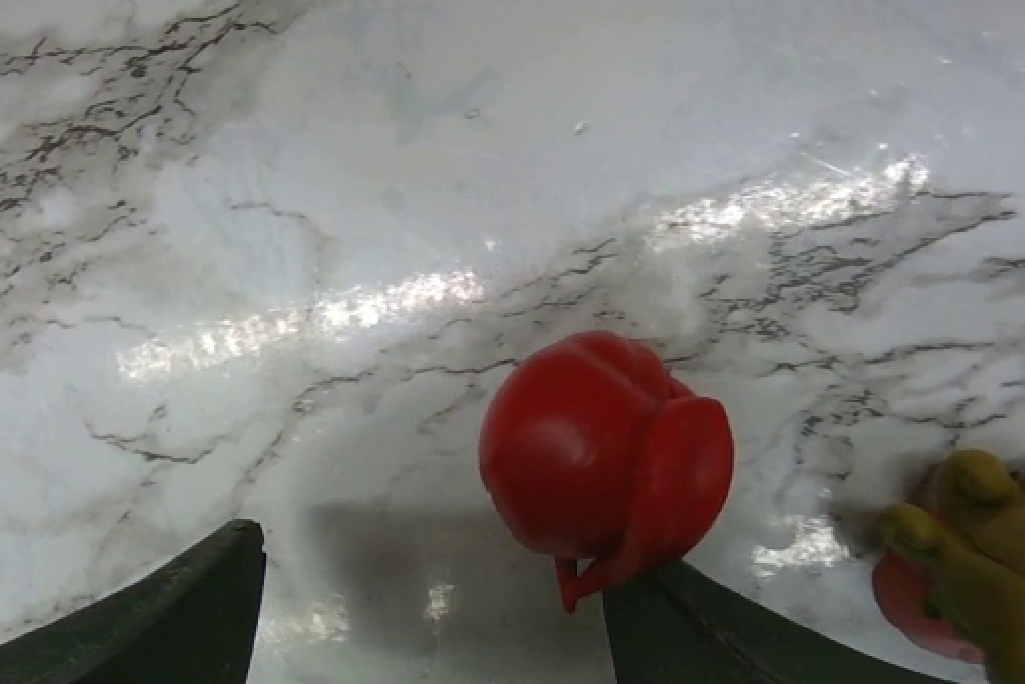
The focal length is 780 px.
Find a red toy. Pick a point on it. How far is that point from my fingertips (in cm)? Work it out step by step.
Where the fingertips would meet: at (429, 541), depth ~ 14.9 cm
Red toy: at (603, 458), depth ~ 11.4 cm
Ahead = object depth - fingertip depth = 11.4 - 14.9 = -3.5 cm
Right of the fingertips ~ 2.7 cm
Down from the fingertips ~ -1.7 cm
Distance = sqrt(ahead**2 + right**2 + down**2) = sqrt((-3.5)**2 + 2.7**2 + (-1.7)**2) = 4.7 cm
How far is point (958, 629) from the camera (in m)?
0.111
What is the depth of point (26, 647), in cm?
8.8
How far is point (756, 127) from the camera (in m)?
0.139
